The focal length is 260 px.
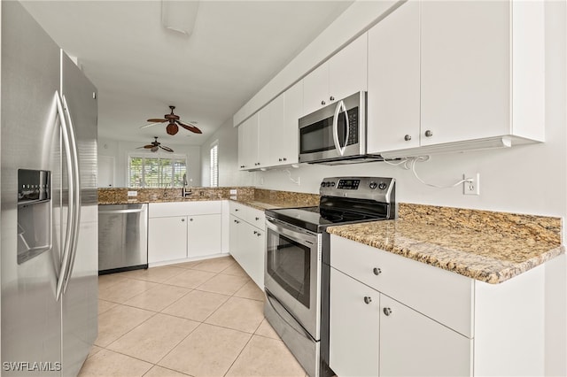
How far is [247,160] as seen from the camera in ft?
12.1

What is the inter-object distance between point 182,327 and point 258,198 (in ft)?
7.50

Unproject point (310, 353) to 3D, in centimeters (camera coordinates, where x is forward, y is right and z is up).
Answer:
(152, 16, -96)

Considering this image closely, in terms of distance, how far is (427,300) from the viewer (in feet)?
3.05

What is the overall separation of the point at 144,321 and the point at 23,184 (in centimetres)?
162

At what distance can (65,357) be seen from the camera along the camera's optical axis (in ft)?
4.09

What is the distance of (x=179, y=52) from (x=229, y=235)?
241cm

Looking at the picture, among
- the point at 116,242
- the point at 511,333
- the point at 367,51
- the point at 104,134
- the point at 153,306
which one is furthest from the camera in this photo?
the point at 104,134

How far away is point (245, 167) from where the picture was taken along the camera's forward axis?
375 cm

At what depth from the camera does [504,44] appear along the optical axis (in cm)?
97

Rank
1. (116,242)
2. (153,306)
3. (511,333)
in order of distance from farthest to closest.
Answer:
(116,242)
(153,306)
(511,333)

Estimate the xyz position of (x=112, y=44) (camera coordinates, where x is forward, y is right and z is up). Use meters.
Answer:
(2.32, -1.53, 1.29)

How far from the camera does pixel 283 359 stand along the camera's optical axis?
66.0 inches

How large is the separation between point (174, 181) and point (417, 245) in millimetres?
8719

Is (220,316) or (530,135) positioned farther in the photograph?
(220,316)

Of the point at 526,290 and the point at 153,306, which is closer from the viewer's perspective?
the point at 526,290

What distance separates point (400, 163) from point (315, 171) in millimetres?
1037

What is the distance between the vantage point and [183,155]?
867 cm

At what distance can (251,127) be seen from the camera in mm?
3559

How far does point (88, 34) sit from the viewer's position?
2.17m

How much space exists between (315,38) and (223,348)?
246 cm

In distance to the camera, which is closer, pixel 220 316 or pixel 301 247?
pixel 301 247

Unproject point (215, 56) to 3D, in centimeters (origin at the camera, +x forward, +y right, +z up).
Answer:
(251, -66, 128)
